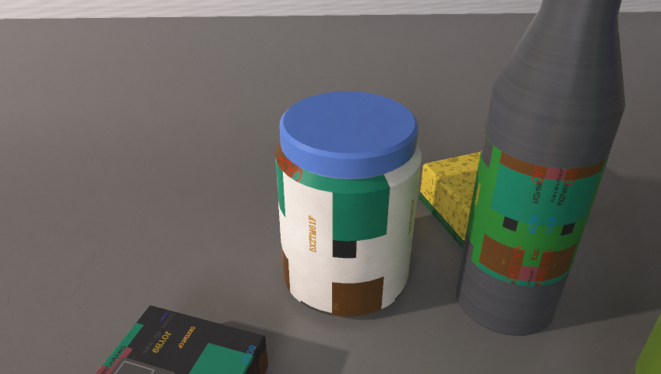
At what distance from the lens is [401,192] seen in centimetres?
28.3

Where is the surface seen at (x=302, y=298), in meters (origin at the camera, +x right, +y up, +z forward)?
(-0.016, -0.066, 0.326)

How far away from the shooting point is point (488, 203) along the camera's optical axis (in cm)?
28.4

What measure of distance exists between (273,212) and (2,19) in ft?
2.048

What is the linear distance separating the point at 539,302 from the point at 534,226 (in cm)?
5.6

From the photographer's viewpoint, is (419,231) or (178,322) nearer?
(178,322)

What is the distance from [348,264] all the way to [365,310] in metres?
0.039

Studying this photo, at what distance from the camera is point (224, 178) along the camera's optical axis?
1.479ft

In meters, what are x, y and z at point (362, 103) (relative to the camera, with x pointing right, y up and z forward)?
(0.018, 0.047, 0.308)

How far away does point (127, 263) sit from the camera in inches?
14.46

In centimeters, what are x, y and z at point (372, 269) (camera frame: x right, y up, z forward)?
(2.3, -4.5, 30.3)

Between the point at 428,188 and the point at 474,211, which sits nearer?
the point at 474,211

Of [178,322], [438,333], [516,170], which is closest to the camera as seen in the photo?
[516,170]

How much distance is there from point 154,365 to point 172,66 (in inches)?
17.75

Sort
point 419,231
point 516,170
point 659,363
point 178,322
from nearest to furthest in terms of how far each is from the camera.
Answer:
point 659,363, point 516,170, point 178,322, point 419,231

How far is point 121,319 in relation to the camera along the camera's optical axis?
0.328m

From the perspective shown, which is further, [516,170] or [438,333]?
[438,333]

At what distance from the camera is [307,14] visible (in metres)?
0.801

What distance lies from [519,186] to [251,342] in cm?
15.4

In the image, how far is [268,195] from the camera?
1.417ft

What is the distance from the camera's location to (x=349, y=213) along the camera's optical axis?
27.8cm

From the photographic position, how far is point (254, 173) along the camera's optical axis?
1.501ft

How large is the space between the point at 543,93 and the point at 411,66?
41.7cm
